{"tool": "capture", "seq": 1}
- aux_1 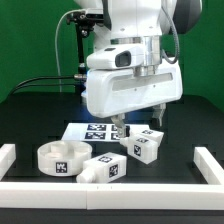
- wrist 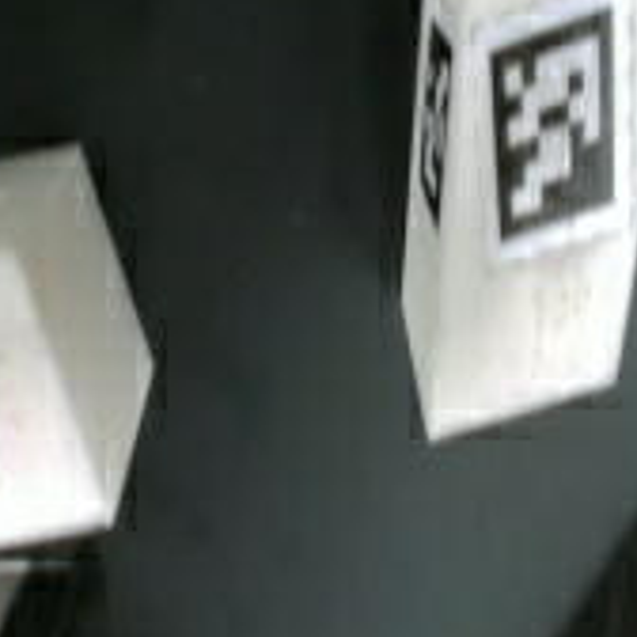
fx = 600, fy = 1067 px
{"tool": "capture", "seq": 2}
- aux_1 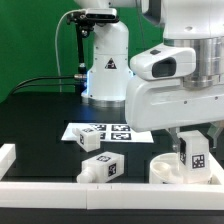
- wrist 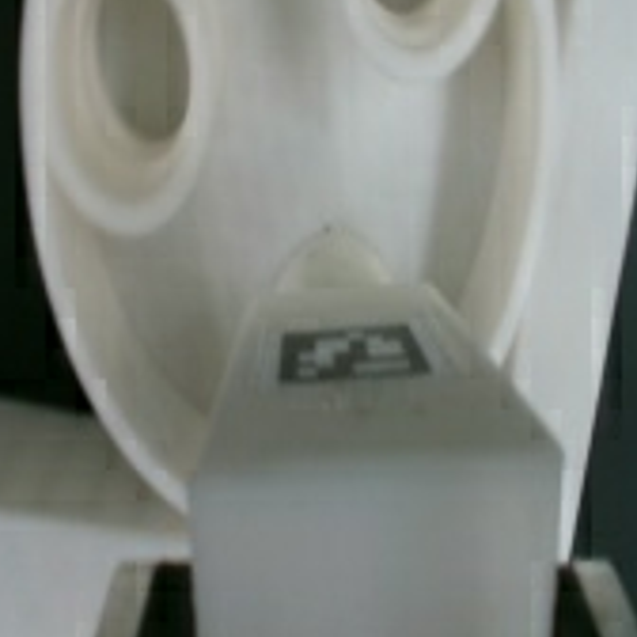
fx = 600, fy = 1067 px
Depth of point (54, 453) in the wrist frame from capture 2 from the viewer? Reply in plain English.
The z-distance from the camera to point (54, 453) in the wrist frame from capture 2 is 0.140 m.
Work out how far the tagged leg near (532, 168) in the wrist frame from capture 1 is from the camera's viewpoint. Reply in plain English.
Looking through the camera, the tagged leg near (532, 168) in the wrist frame from capture 1 is about 0.101 m away.
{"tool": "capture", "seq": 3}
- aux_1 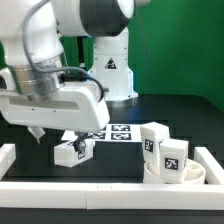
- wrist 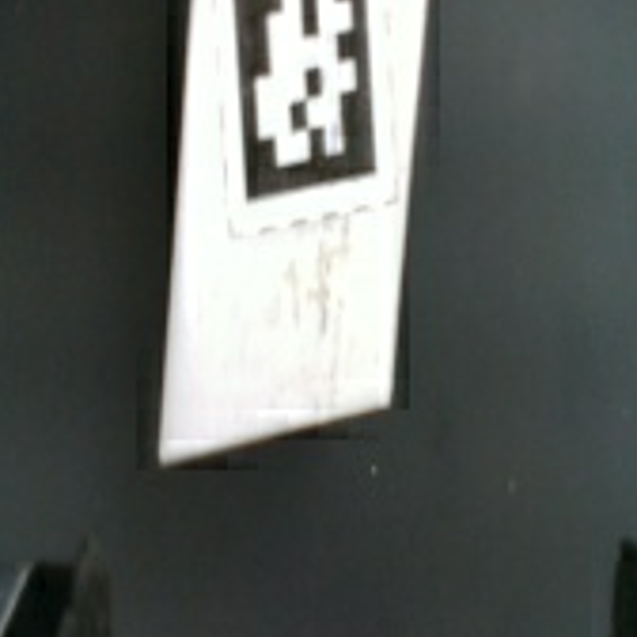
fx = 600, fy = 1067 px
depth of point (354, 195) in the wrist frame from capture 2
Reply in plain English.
The z-distance from the camera to point (354, 195) in the wrist frame from capture 2 is 0.139 m.
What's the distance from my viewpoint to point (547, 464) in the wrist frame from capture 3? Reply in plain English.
Measured from the camera, point (547, 464) in the wrist frame from capture 3 is 0.130 m away.
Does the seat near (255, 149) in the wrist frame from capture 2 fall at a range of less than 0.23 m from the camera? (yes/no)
Yes
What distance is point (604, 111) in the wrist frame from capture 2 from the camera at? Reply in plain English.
Point (604, 111) in the wrist frame from capture 2 has a depth from the camera of 0.120 m.
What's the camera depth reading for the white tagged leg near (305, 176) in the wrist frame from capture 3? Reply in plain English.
The range from the camera to the white tagged leg near (305, 176) in the wrist frame from capture 3 is 0.089 m.
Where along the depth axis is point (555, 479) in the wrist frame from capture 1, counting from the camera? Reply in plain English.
Relative to the camera, point (555, 479) in the wrist frame from capture 1 sits at a depth of 0.160 m.
